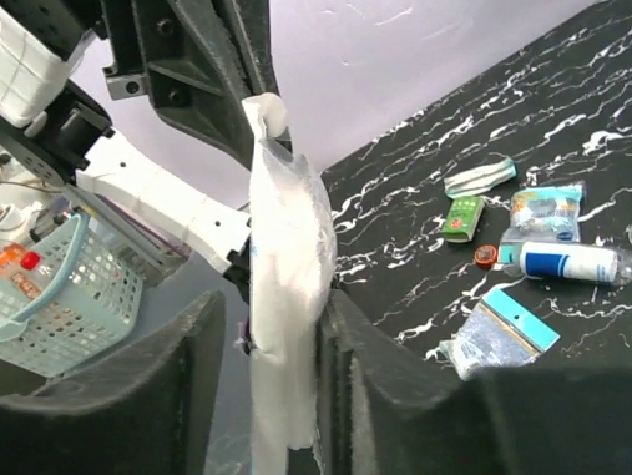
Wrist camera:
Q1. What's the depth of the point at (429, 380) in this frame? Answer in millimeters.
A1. About 77 millimetres.

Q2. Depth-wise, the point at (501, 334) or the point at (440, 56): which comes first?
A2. The point at (501, 334) is closer to the camera.

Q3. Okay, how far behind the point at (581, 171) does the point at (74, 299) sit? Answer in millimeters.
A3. My estimate is 194 millimetres.

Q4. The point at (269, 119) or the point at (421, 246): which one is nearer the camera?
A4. The point at (269, 119) is closer.

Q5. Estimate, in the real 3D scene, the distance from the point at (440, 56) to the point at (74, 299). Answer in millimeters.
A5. Looks like 698 millimetres.

